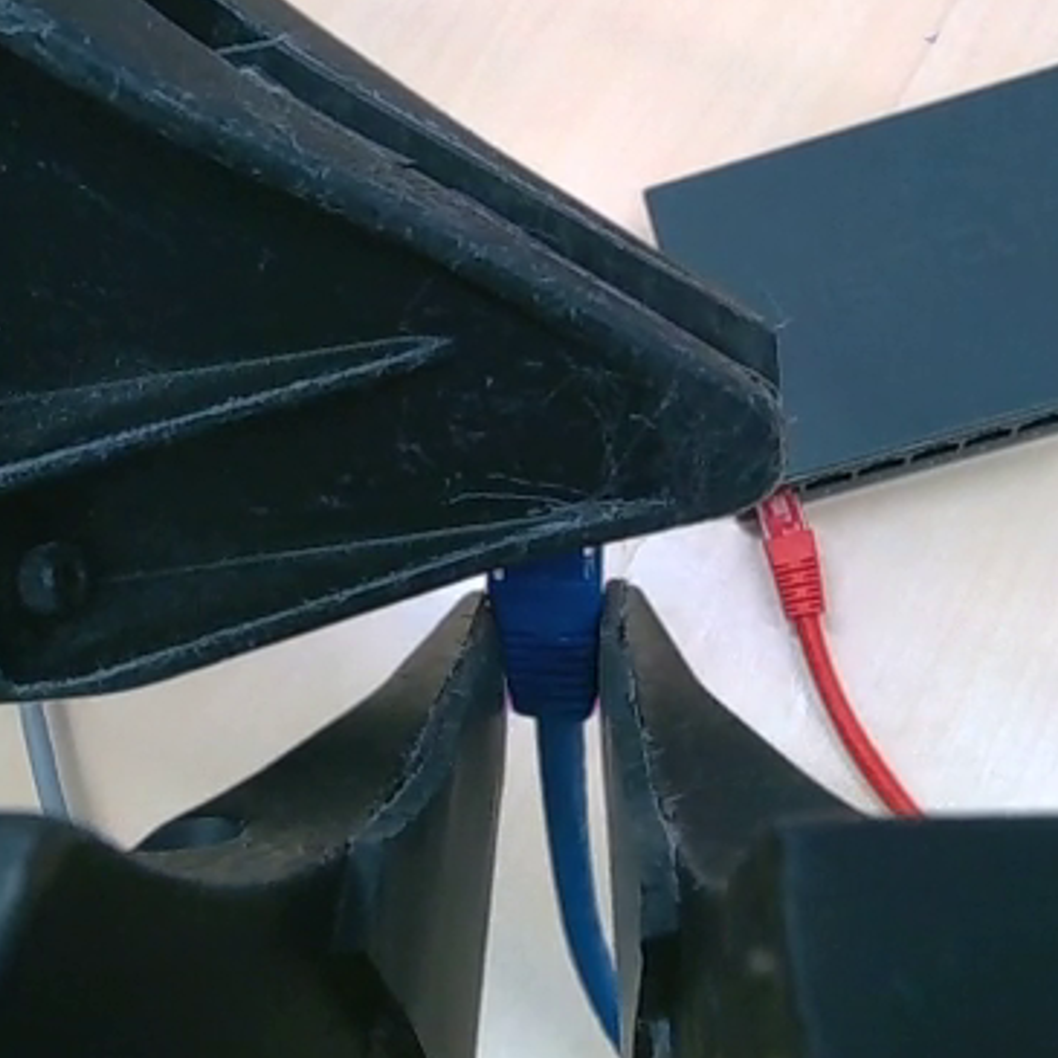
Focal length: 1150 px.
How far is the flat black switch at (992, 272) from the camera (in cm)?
33.0
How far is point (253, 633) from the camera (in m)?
0.11
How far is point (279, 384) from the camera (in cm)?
10.3
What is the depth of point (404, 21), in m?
0.41
